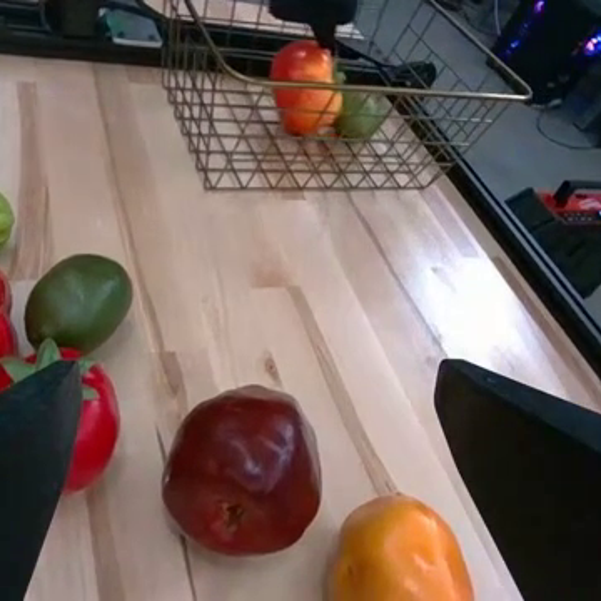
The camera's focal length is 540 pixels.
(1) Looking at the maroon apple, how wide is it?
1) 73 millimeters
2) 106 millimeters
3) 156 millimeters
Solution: 1
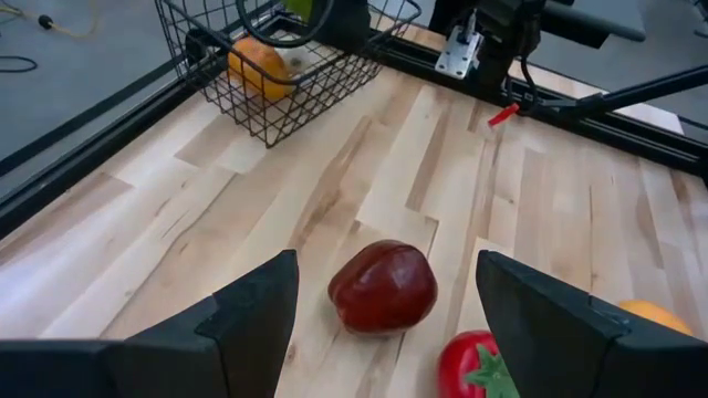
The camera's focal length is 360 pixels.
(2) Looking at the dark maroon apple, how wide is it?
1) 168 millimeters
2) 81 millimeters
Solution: 2
